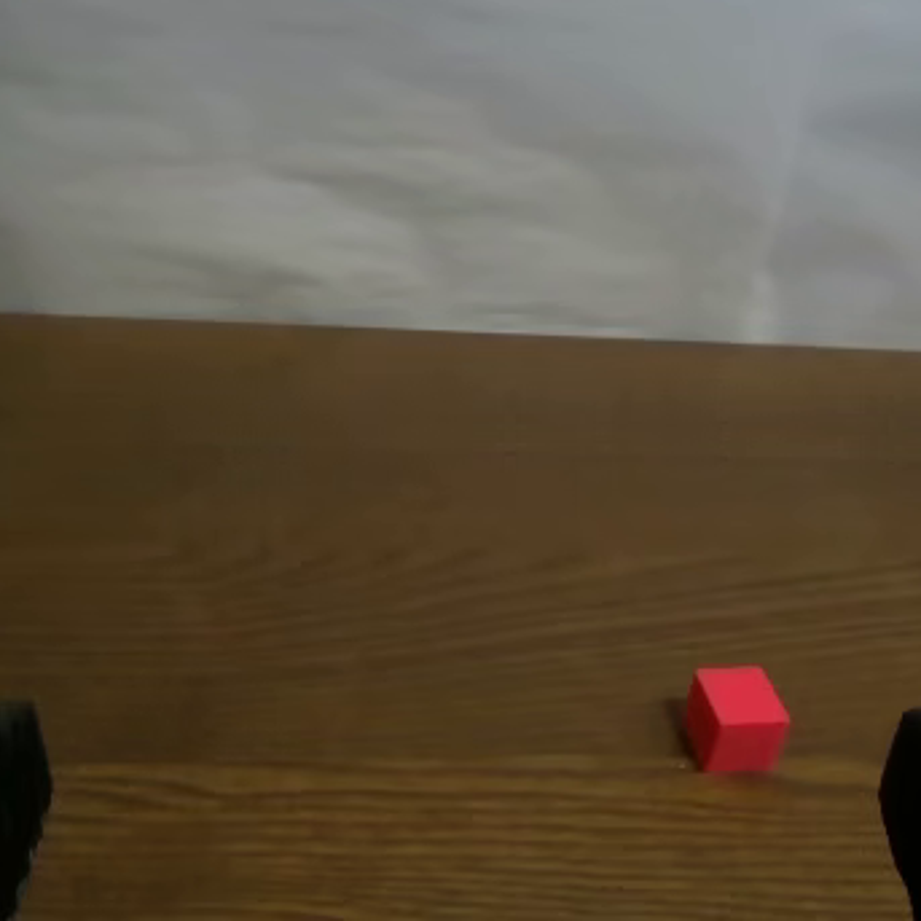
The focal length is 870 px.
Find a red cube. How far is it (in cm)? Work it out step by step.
Position in the image: (737, 718)
Endpoints: (737, 667), (737, 771)
Size in the image = 771 − 667 = 104 px
Actual size ≈ 3.6 cm
Depth = focal length × actual size / size in the image = 870 × 3.6 / 104 = 30.1 cm
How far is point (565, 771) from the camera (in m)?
0.305
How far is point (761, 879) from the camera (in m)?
0.273
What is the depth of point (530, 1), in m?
0.541
